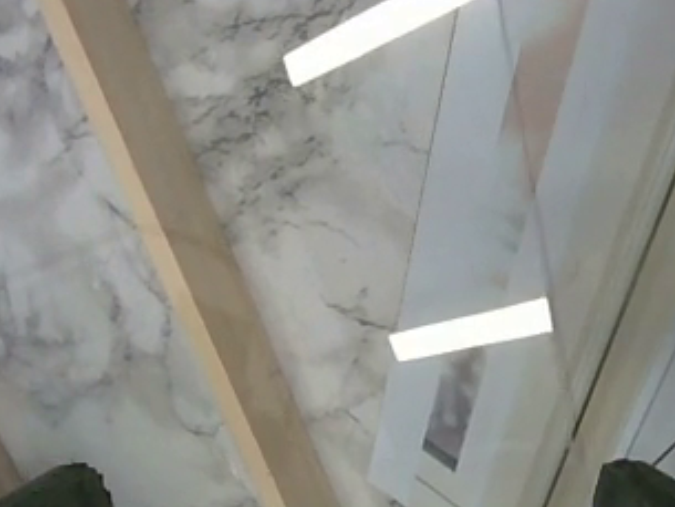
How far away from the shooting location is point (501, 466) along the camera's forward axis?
0.228 meters

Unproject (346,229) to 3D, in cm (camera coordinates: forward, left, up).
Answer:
(24.5, -0.3, 0.6)

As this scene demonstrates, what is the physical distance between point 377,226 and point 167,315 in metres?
0.127

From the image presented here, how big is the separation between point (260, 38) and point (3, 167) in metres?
0.184

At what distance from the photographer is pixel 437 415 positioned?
0.784 feet

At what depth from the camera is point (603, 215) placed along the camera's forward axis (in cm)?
18.2

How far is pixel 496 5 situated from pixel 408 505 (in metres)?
0.160

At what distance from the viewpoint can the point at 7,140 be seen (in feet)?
1.204

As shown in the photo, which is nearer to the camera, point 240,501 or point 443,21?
point 443,21

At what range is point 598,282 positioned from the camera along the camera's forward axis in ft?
0.616

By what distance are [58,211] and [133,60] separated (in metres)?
0.109

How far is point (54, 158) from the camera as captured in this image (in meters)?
0.346

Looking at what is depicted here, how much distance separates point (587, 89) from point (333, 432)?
154mm

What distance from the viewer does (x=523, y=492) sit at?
227 mm

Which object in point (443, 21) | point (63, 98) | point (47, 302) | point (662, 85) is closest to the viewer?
point (662, 85)

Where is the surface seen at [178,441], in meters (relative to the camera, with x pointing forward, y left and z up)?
(0.369, 0.068, -0.081)

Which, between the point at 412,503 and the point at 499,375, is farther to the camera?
the point at 412,503

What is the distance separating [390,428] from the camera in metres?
0.256

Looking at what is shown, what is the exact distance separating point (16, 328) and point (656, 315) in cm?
34.8

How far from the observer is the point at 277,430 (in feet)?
0.949

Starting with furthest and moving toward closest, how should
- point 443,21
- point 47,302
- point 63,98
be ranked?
point 47,302 → point 63,98 → point 443,21

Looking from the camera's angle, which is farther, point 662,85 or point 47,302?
point 47,302

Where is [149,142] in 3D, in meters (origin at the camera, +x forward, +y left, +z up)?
(0.274, 0.057, 0.033)
